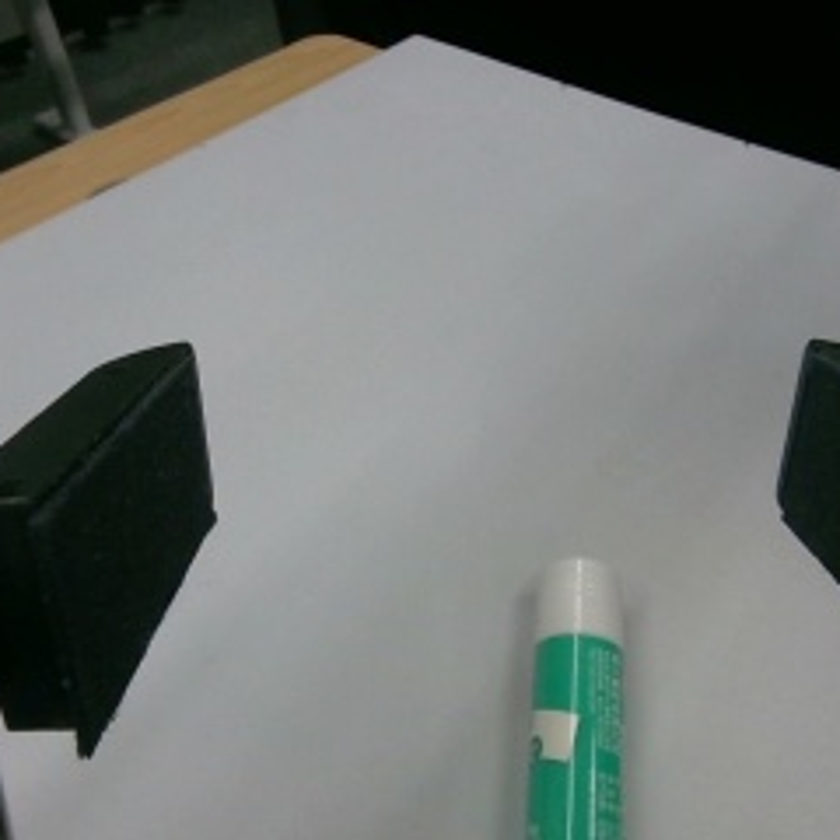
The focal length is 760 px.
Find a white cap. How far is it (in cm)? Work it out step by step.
Pixel: (575, 586)
Edge pixels: (537, 600), (617, 600)
Span in the image = 617 − 537 = 80 px
Actual span ≈ 2.4 cm
Depth = focal length × actual span / span in the image = 760 × 2.4 / 80 = 22.8 cm
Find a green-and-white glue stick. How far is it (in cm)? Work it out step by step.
Pixel: (575, 796)
Edge pixels: (533, 698), (621, 698)
Span in the image = 621 − 533 = 88 px
Actual span ≈ 2.3 cm
Depth = focal length × actual span / span in the image = 760 × 2.3 / 88 = 19.9 cm
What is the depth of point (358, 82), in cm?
50.1
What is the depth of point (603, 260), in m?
0.367
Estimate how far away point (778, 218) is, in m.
0.388
